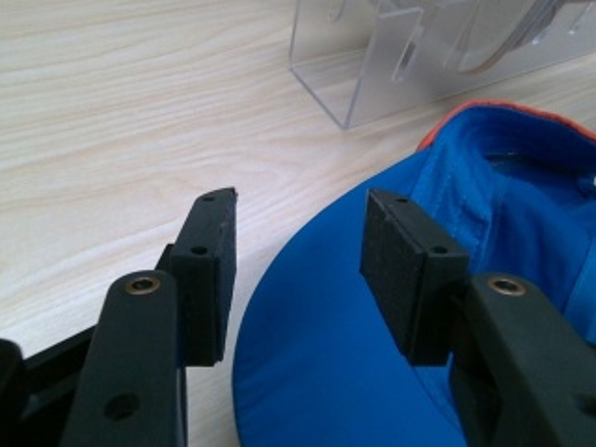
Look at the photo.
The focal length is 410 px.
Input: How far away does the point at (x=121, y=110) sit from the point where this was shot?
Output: 21.9cm
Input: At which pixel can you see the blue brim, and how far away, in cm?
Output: (x=326, y=345), 12.6cm
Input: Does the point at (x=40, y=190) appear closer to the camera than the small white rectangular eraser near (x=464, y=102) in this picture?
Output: The camera can't see the small white rectangular eraser from here.
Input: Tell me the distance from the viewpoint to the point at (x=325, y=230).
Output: 13.0cm
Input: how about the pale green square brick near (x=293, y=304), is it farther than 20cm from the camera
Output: This image doesn't seem to have a pale green square brick in it.
